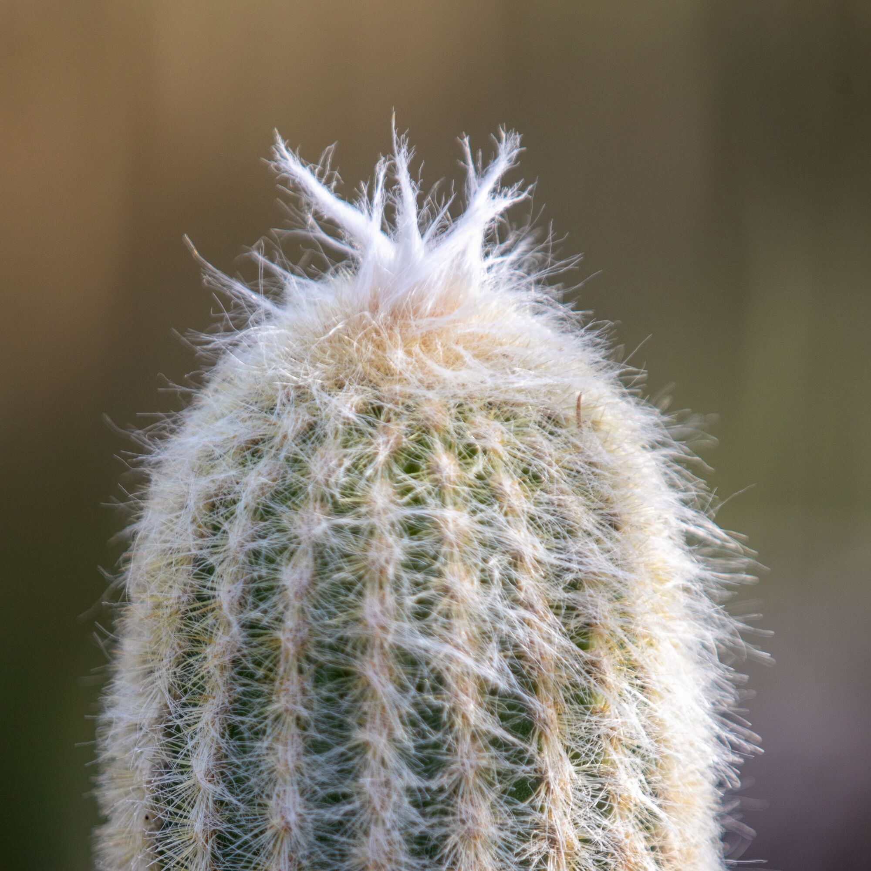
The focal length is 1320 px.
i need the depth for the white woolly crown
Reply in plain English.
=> The depth at the white woolly crown is 103 mm.
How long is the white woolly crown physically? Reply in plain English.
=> Measured end to end, the white woolly crown is approximately 31 mm.
